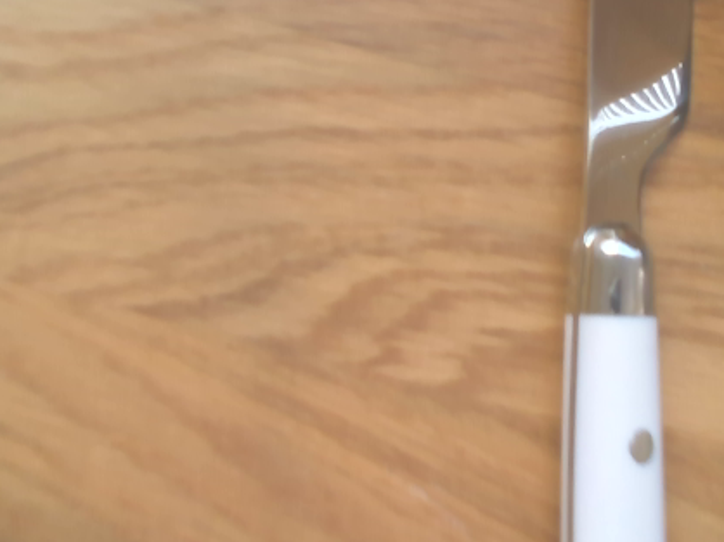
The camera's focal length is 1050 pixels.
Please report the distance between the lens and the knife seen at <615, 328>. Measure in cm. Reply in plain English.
The depth of the knife seen at <615, 328> is 15.6 cm.
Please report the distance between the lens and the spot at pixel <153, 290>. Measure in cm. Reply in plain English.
The depth of the spot at pixel <153, 290> is 16.3 cm.
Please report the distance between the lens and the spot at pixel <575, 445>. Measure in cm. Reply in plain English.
The depth of the spot at pixel <575, 445> is 15.7 cm.
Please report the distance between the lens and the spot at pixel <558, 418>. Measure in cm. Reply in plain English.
The depth of the spot at pixel <558, 418> is 16.6 cm.
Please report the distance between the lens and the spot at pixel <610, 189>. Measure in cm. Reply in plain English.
The depth of the spot at pixel <610, 189> is 16.4 cm.
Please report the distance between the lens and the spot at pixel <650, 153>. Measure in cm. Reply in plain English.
The depth of the spot at pixel <650, 153> is 16.4 cm.
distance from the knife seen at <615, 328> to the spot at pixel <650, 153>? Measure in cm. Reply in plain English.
The real-world distance between the knife seen at <615, 328> and the spot at pixel <650, 153> is approximately 2.9 cm.
